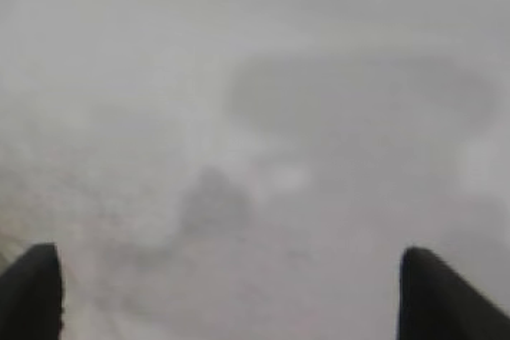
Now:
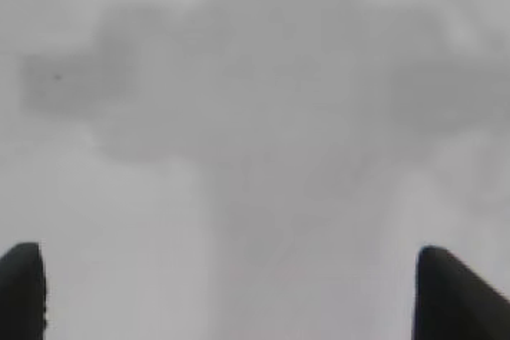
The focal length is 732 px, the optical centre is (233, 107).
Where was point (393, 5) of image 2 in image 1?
out of view
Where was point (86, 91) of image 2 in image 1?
out of view
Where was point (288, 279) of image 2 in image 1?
out of view
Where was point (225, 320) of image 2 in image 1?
out of view
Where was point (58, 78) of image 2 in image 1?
out of view
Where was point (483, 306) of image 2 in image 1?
on the gripper
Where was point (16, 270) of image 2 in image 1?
on the gripper
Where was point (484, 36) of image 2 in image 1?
out of view
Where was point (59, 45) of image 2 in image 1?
out of view
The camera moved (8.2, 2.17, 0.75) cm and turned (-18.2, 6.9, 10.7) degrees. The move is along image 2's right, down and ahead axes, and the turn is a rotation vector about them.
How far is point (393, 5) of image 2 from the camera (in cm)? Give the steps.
Match in image 1: out of view, so can't triangulate
Depth by eye ~ 25.5 cm
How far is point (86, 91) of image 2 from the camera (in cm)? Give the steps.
Match in image 1: out of view, so can't triangulate
Depth by eye ~ 26.9 cm
